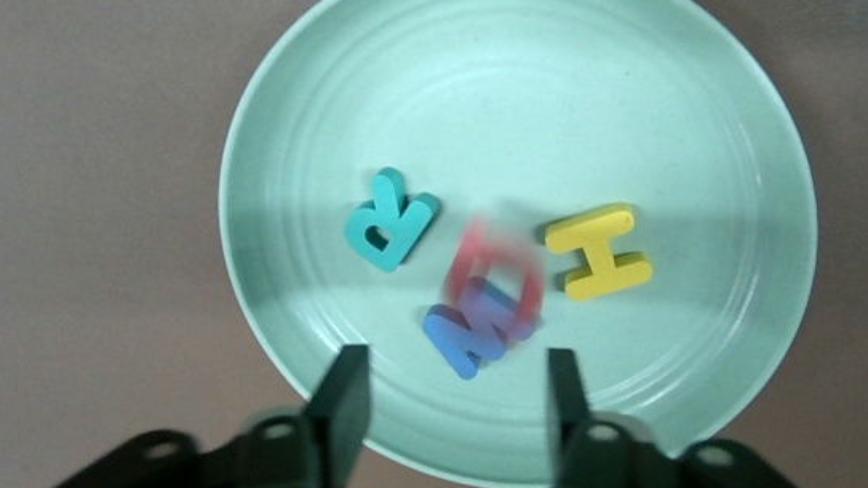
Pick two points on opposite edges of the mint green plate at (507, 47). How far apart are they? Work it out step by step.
Physical size ≈ 19.7 cm
Edges: (233, 291), (797, 134)
Size in the image = √((797 − 233)² + (291 − 134)²) = 585 px
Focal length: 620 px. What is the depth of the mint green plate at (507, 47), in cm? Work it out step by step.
Distance from the camera = focal length × physical size ÷ size in the image = 620 × 19.7 ÷ 585 = 20.9 cm
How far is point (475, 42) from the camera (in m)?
0.204
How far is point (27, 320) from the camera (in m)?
0.277
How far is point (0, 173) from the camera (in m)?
0.254
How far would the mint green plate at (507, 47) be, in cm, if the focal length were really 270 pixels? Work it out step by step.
Distance from the camera = focal length × physical size ÷ size in the image = 270 × 19.7 ÷ 585 = 9.1 cm
